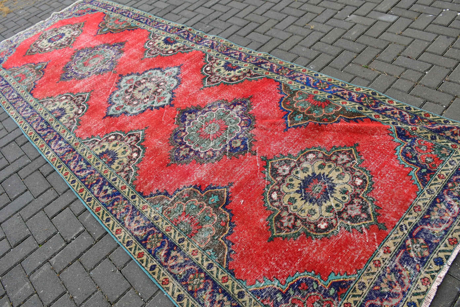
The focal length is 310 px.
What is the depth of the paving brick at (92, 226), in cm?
304.9
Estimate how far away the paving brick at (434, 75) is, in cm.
356.6
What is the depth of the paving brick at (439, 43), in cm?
391.8
